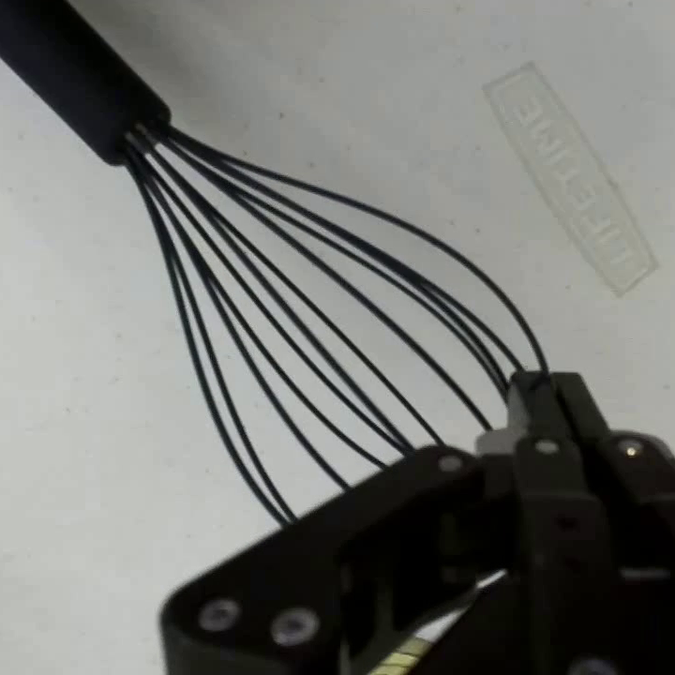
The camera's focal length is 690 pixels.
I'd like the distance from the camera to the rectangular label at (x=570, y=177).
roughly 21.2 cm
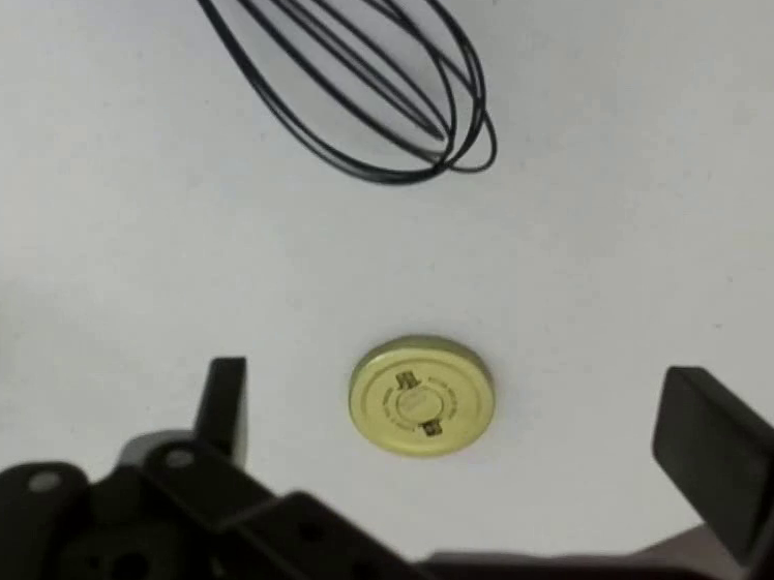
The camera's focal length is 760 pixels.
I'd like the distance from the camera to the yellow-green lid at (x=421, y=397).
roughly 35.5 cm
